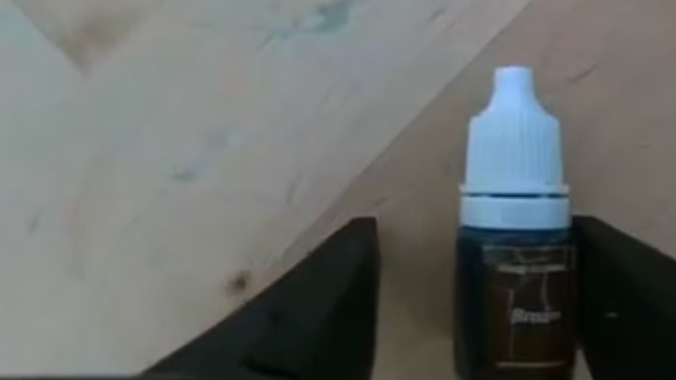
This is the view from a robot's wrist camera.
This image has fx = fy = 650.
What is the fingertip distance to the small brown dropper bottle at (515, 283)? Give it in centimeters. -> The fingertips are 1.4 cm from the small brown dropper bottle at (515, 283).
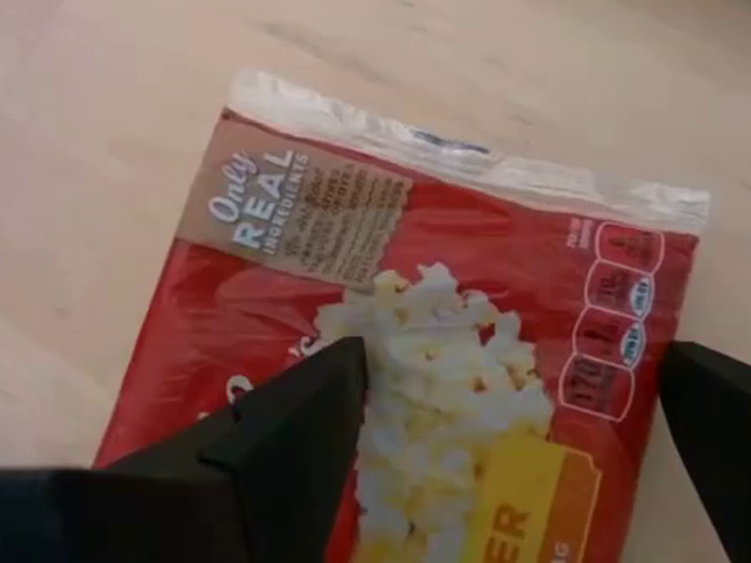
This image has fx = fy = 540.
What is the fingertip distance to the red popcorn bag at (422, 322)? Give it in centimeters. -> The fingertips are 2.0 cm from the red popcorn bag at (422, 322).
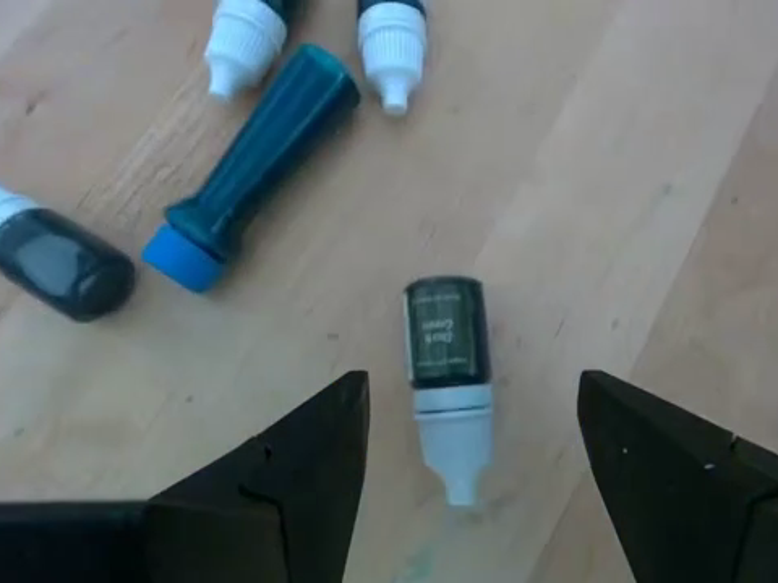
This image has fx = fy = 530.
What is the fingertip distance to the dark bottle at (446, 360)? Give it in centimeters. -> The fingertips are 0.9 cm from the dark bottle at (446, 360).
